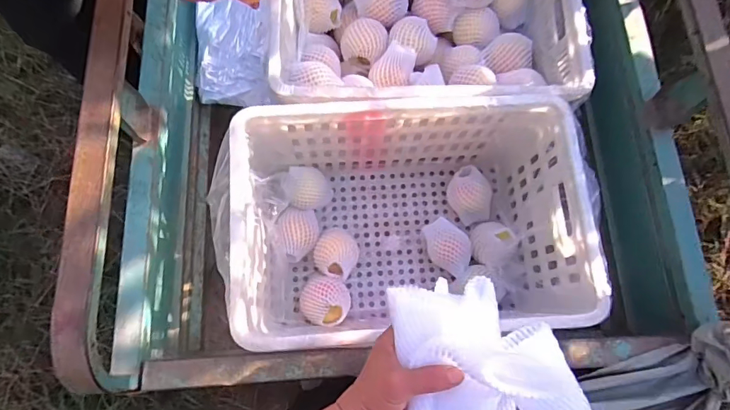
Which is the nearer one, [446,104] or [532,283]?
[446,104]

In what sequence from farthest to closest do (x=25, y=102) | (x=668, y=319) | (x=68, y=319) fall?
(x=25, y=102)
(x=668, y=319)
(x=68, y=319)

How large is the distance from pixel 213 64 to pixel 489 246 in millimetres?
671

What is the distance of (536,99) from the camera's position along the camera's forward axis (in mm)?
714

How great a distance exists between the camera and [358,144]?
33.04 inches

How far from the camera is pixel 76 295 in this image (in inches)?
19.25

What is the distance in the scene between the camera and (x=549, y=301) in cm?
80.3

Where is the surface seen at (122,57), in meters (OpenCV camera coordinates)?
(-0.314, -0.190, 0.581)

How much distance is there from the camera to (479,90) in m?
0.74

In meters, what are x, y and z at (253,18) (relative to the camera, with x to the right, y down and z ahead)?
(-0.241, -0.404, 0.972)

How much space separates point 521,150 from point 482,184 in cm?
10.3

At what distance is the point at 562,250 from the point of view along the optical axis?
739 mm

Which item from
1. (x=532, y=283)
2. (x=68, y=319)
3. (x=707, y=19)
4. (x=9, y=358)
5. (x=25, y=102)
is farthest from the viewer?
(x=25, y=102)

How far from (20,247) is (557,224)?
1.27 metres

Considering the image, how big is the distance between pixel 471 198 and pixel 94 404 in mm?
985

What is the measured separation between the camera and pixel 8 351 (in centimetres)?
109.8

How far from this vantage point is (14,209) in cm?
118.0

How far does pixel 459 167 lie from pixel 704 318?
490mm

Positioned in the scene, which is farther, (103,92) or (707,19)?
(707,19)

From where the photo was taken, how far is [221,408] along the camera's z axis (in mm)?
1106

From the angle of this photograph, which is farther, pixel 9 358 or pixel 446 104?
pixel 9 358

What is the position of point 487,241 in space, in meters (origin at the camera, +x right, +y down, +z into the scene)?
(0.232, 0.069, 0.855)

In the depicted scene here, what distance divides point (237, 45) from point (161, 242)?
467 millimetres
